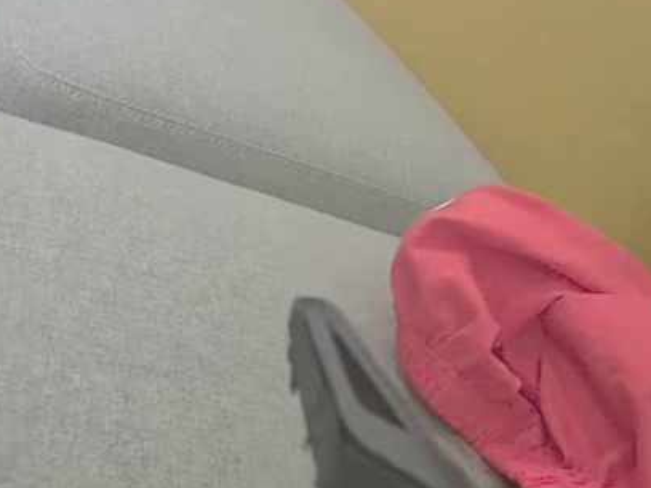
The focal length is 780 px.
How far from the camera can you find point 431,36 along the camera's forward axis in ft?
3.880

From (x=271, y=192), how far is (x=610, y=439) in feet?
1.334

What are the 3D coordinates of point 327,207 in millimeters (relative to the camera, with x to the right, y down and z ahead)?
(-1, -31, 690)

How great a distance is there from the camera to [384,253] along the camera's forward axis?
1.607 feet

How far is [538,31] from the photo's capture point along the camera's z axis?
3.237ft

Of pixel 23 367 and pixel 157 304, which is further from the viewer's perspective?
pixel 157 304

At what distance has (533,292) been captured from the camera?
34.2 centimetres

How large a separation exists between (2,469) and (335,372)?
162 millimetres

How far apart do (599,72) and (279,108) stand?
368mm

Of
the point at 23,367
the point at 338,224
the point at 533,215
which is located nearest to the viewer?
the point at 23,367

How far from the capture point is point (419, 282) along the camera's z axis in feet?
1.129

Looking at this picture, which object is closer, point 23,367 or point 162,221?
point 23,367

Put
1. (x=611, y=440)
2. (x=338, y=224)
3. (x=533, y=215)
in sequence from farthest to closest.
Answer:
(x=338, y=224)
(x=533, y=215)
(x=611, y=440)

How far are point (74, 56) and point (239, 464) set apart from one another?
437mm

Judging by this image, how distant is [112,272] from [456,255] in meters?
0.145

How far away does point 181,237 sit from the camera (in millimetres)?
377

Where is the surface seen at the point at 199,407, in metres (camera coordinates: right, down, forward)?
(-0.045, 0.059, 0.279)

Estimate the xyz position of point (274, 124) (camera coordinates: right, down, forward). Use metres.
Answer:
(-0.044, -0.102, 0.676)

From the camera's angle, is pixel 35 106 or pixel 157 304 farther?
pixel 35 106

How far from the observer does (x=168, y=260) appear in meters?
0.350

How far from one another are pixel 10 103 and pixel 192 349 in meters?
0.374

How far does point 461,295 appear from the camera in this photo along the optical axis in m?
0.336

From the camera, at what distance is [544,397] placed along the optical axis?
325 mm
